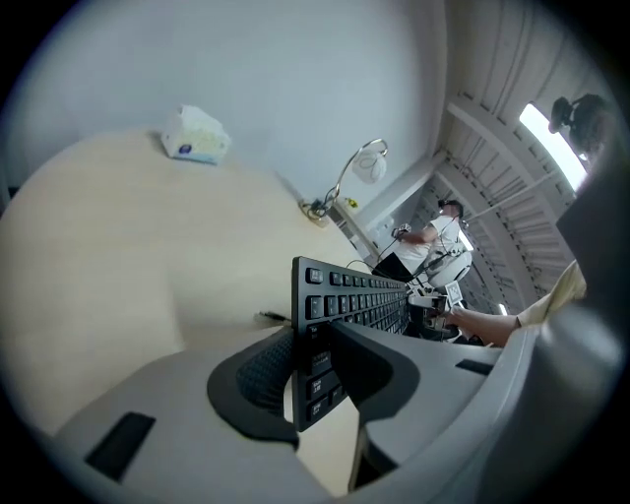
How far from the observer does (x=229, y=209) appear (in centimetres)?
26.1

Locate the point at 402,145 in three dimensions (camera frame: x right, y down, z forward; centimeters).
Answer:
(120.5, -144.7, 161.2)

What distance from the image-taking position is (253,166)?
0.499 meters

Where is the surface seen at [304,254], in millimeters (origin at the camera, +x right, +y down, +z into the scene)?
(-24, 10, 360)

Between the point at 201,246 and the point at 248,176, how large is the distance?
0.335 meters

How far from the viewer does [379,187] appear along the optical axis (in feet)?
7.865

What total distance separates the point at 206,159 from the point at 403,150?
2.453 m

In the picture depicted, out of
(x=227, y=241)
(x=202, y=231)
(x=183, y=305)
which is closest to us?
(x=183, y=305)

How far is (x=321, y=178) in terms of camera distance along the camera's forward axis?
59.62 inches

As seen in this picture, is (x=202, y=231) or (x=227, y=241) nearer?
(x=202, y=231)

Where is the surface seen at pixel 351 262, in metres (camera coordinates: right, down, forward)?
(0.153, 0.050, 0.593)

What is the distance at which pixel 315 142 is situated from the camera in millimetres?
1074

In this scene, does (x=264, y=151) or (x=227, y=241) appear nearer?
(x=227, y=241)

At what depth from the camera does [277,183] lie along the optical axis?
0.564m

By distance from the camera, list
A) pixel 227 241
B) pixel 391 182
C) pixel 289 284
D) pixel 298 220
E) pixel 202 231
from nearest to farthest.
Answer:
pixel 202 231
pixel 227 241
pixel 289 284
pixel 298 220
pixel 391 182

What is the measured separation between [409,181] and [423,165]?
0.461m

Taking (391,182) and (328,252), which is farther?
(391,182)

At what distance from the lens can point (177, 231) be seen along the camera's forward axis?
6.07 inches

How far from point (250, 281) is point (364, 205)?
9.420ft

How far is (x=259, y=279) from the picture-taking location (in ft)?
0.702

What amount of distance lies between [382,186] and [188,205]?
9.417 feet

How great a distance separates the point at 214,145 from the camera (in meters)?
0.259

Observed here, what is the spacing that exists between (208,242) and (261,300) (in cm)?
11.2
